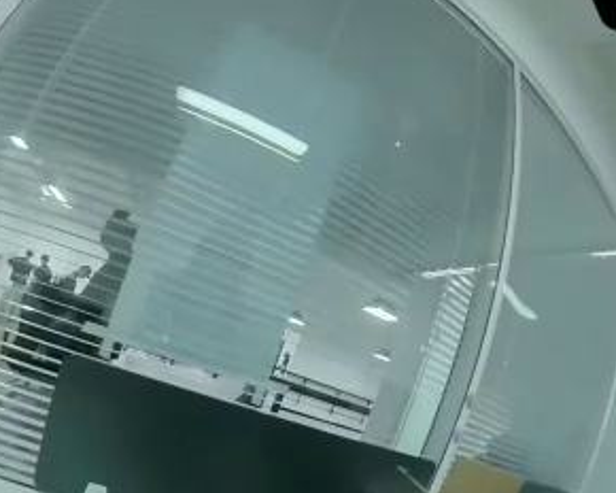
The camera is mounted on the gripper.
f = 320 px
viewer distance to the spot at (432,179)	83.1 cm
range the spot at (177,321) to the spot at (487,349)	75.9 cm
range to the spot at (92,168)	49.3 cm
